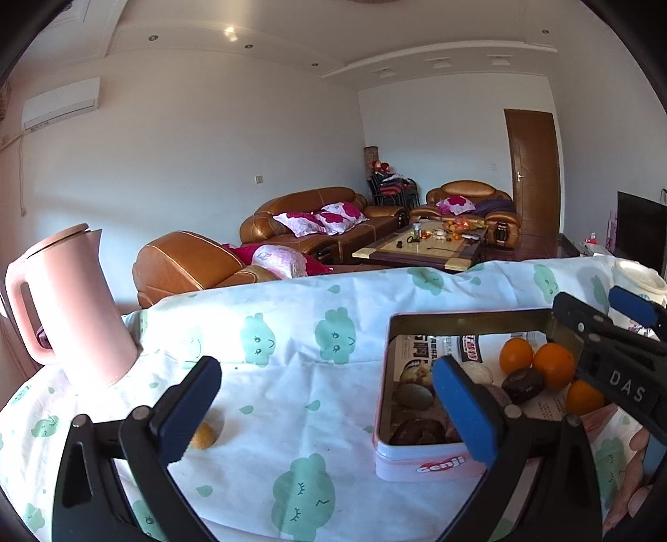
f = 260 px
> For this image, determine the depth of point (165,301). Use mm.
332 mm
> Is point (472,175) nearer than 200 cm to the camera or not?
No
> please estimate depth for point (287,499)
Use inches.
4.9 in
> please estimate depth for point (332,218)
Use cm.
269.0 cm
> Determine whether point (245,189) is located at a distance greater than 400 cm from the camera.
No
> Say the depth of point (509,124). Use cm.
262.9 cm
